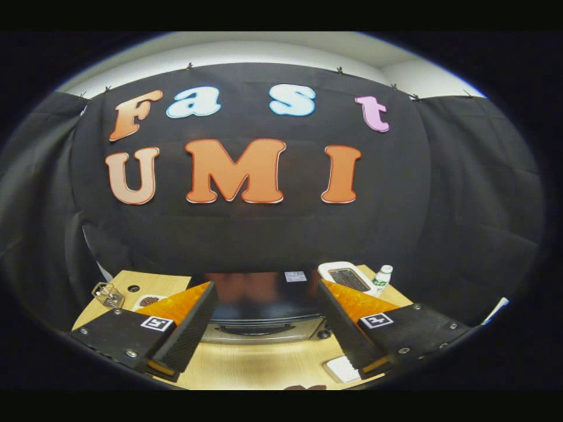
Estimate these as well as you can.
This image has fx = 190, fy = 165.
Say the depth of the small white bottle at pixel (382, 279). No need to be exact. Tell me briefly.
I'd estimate 532 millimeters.
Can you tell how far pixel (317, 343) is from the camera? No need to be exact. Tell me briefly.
Depth: 407 millimeters.
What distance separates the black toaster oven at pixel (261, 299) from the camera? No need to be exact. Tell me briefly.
416 millimeters from the camera.
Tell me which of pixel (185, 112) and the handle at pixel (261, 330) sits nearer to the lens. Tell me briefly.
Going with the handle at pixel (261, 330).
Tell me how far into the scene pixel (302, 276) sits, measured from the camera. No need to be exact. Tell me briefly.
Pixel (302, 276) sits about 525 millimeters away.
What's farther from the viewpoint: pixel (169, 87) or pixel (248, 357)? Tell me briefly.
Probably pixel (169, 87).
